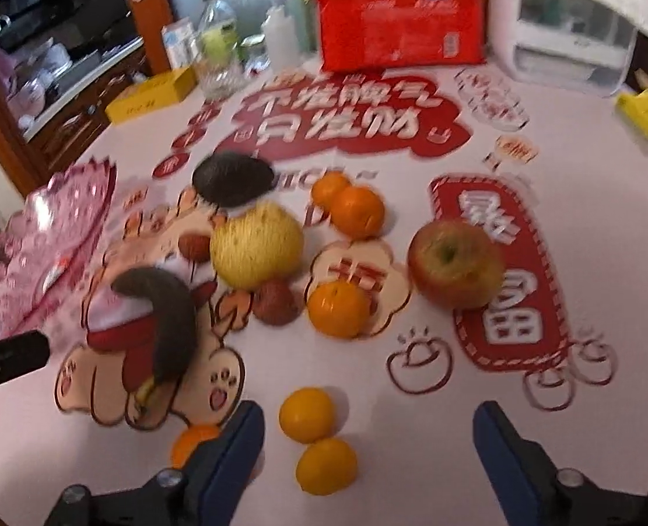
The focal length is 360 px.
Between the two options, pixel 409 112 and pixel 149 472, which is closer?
pixel 149 472

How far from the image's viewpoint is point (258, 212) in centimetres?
25.0

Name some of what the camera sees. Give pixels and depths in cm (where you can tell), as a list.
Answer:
- white appliance (565, 27)
- red apple (455, 263): 20.9 cm

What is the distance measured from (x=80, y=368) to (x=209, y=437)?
7.13 inches

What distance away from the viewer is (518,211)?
0.965 feet

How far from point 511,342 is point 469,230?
85 millimetres

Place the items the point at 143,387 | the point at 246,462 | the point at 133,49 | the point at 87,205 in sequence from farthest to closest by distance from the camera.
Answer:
the point at 133,49 → the point at 87,205 → the point at 143,387 → the point at 246,462

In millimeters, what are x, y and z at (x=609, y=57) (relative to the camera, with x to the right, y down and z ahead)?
(465, -385, 390)

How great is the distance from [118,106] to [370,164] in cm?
58.2

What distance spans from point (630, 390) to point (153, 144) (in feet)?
2.155

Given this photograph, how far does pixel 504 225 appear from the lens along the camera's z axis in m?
0.285

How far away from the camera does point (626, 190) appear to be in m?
0.299

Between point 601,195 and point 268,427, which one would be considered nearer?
point 268,427

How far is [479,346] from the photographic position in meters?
0.221

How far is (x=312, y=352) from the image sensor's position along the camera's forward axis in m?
0.239

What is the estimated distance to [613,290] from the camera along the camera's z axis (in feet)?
0.742

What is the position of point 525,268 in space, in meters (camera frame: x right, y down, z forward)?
(0.161, 0.001, 0.254)

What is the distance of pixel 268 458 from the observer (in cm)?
19.7
